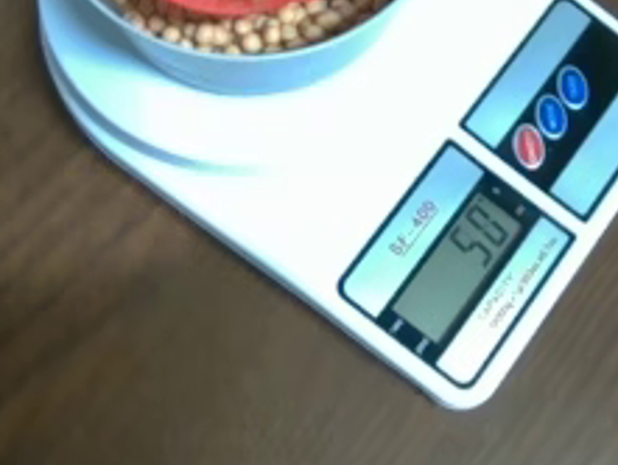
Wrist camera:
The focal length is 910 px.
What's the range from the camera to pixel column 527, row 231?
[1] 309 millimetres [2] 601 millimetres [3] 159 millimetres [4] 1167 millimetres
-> [1] 309 millimetres
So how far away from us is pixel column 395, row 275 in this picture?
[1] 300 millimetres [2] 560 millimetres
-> [1] 300 millimetres
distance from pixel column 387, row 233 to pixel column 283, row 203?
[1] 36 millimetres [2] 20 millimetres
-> [1] 36 millimetres
